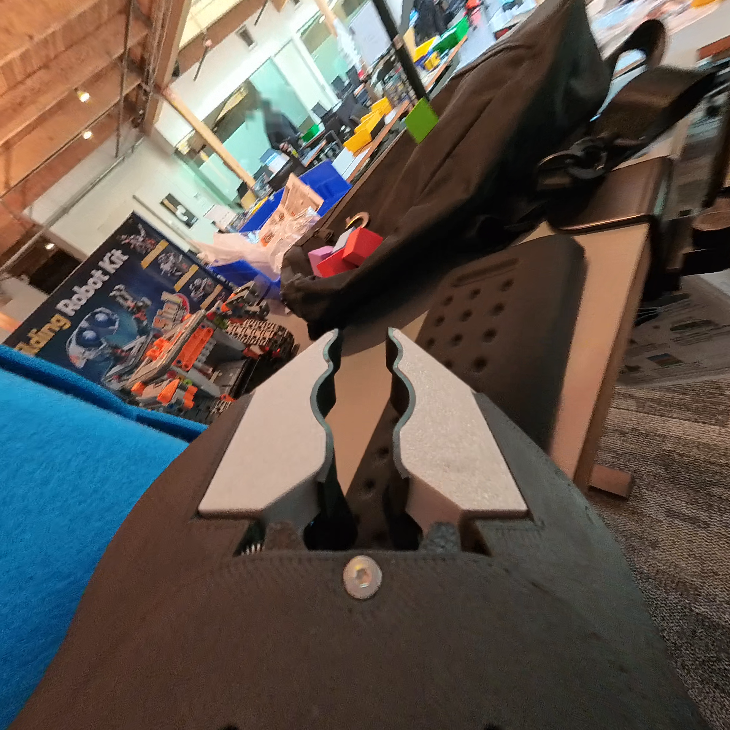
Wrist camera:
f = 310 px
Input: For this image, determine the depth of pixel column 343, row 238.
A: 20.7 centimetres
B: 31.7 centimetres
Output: B
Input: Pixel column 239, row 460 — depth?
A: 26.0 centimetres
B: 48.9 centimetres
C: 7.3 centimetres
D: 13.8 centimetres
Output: C
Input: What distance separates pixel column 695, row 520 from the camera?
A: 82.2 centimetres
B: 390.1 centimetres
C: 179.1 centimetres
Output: A
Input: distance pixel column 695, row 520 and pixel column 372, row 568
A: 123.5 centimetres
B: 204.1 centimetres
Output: A
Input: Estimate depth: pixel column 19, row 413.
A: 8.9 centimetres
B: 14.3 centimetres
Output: A
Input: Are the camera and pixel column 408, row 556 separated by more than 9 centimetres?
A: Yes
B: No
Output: B
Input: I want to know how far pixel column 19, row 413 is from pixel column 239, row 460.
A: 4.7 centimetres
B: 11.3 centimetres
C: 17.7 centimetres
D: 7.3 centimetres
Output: D
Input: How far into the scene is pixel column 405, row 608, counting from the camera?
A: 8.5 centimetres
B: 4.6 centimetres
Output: B
